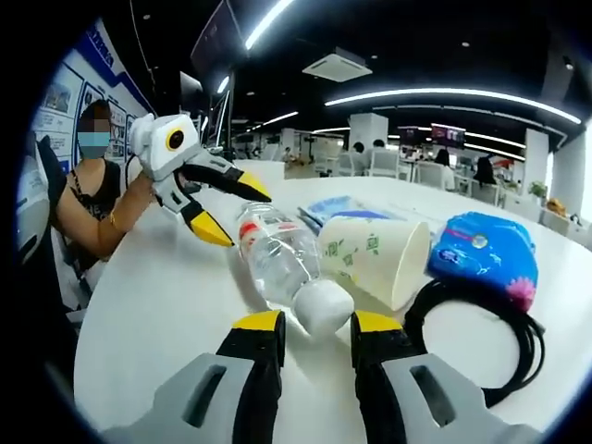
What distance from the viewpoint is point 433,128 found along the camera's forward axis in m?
2.50

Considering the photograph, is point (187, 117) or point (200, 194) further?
point (200, 194)

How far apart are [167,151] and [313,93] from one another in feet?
17.12

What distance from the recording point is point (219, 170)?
0.765ft

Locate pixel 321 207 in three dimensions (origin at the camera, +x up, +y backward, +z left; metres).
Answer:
(0.032, -0.365, -0.015)

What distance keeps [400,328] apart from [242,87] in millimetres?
5381

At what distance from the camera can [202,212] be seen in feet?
0.63

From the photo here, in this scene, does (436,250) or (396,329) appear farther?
(436,250)

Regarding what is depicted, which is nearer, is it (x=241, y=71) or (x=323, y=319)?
(x=323, y=319)

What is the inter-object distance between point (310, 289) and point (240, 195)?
18.3 cm

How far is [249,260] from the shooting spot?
0.15 meters

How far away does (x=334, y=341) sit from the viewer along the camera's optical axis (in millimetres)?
119

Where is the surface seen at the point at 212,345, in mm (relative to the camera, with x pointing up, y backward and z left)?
(-84, -104, 70)

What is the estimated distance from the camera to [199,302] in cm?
14.3

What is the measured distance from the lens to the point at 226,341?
0.231 feet

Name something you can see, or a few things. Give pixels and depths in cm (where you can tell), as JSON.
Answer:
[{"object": "bottle", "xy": [277, 264], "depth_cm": 13.4}, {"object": "paper cup", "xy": [374, 257], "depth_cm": 13.0}, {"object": "blue pouch", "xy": [486, 257]}, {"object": "smooth white table", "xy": [148, 314]}, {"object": "coiled black cable", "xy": [499, 338]}]

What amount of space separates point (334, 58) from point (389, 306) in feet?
11.54

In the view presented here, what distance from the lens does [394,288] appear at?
0.389 feet
